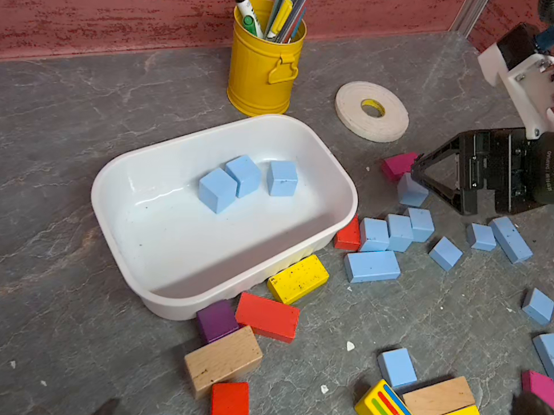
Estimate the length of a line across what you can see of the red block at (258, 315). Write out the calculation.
True size ≈ 5.9 cm
Opposite edges: (237, 309), (296, 326)
Size in the image = sqrt((296 - 237)^2 + (326 - 309)^2) = 61 px
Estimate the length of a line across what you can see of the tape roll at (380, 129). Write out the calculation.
True size ≈ 12.2 cm
Opposite edges: (336, 94), (406, 129)
Size in the image = sqrt((406 - 336)^2 + (129 - 94)^2) = 78 px
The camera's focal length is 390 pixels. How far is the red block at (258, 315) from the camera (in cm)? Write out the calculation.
Distance from the camera = focal length * true size / size in the image = 390 * 5.9 / 61 = 37.7 cm
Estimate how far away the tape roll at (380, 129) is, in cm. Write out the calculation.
Distance from the camera = focal length * true size / size in the image = 390 * 12.2 / 78 = 61.0 cm
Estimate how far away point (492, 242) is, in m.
0.512
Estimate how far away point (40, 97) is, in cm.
46.4
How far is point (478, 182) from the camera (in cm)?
31.6
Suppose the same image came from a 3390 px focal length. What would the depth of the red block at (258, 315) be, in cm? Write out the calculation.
Distance from the camera = focal length * true size / size in the image = 3390 * 5.9 / 61 = 327.9 cm
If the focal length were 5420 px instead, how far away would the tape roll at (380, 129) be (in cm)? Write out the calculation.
Distance from the camera = focal length * true size / size in the image = 5420 * 12.2 / 78 = 847.7 cm
